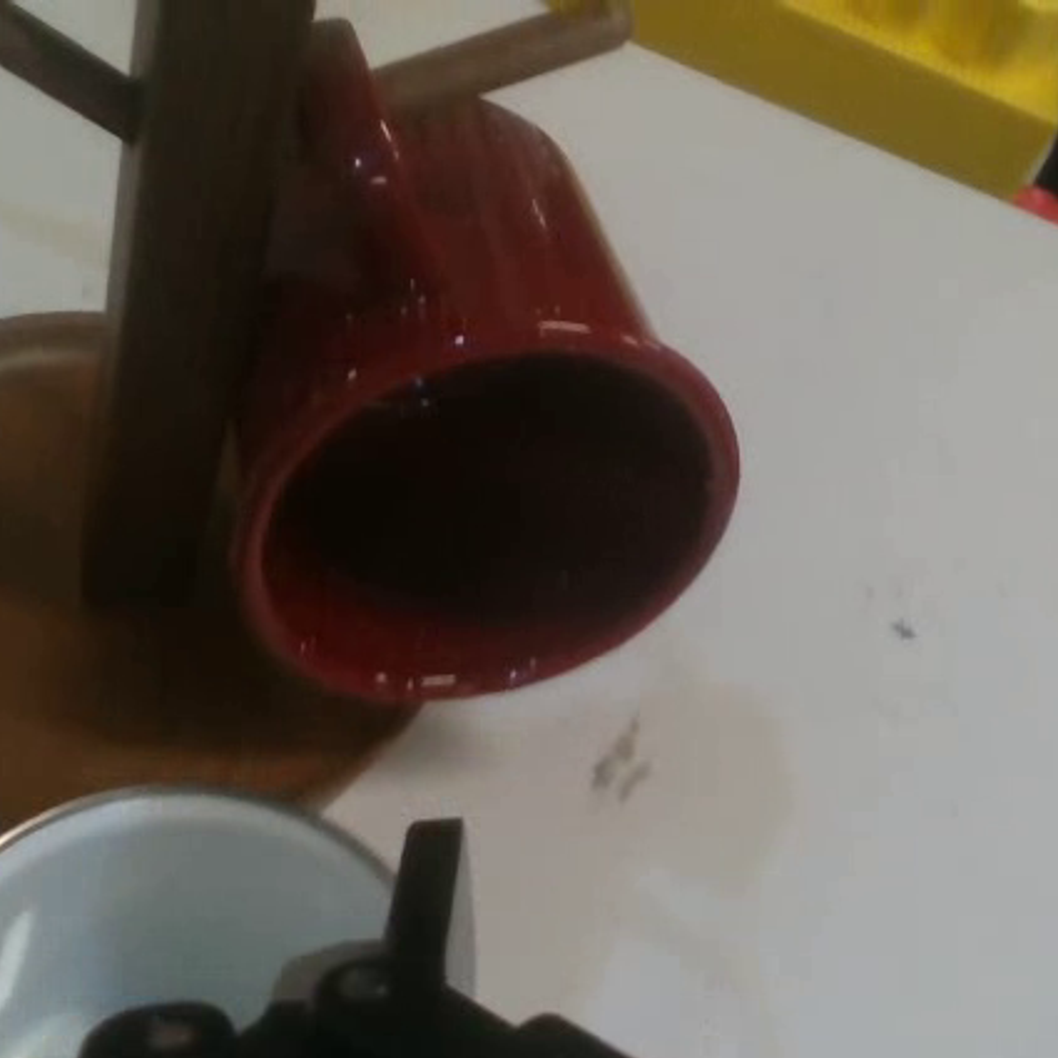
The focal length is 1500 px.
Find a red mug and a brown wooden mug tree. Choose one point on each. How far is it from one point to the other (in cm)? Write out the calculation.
Red mug: pixel (489, 474), depth ~ 34.4 cm
Brown wooden mug tree: pixel (3, 586), depth ~ 32.2 cm
Offset across the image ~ 10.6 cm
Depth offset = 34.4 - 32.2 = 2.2 cm
Distance = sqrt(offset across the image**2 + depth offset**2) = sqrt(10.6**2 + 2.2**2) = 10.8 cm
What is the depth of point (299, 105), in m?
0.25
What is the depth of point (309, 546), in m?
0.32
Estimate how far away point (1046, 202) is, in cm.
98.0
